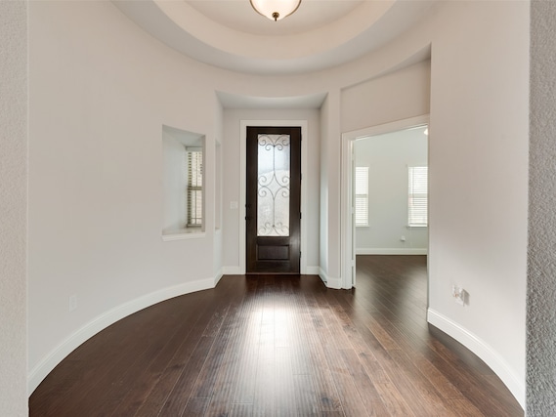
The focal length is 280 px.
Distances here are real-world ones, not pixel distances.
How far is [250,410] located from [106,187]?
2.14 meters

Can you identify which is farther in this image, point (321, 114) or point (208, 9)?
point (321, 114)

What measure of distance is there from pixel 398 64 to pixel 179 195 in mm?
3303

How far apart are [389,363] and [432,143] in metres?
2.01

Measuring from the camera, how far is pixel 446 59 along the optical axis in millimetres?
2485

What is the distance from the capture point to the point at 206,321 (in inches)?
107

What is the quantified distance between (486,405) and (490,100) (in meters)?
1.98

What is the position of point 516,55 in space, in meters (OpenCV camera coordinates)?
(1.49, -0.96, 1.76)

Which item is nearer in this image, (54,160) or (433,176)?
(54,160)

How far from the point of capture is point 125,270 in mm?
2778

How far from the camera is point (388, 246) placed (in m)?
6.79

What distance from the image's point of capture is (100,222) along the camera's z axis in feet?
7.99

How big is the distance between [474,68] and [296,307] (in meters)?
2.73

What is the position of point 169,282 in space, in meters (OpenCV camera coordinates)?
(-1.30, 0.89, 3.33)

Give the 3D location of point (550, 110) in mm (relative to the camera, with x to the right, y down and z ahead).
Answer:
(603, -217, 624)

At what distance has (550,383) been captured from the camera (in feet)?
2.03

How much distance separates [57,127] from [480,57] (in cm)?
314

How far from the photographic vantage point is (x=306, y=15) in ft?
10.4

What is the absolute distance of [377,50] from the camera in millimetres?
3277

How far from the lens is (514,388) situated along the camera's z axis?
172 cm

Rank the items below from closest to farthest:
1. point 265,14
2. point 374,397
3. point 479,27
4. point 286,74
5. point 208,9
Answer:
point 374,397
point 479,27
point 265,14
point 208,9
point 286,74

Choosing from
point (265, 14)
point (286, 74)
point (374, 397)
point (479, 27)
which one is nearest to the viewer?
point (374, 397)

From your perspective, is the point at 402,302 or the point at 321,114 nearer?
the point at 402,302
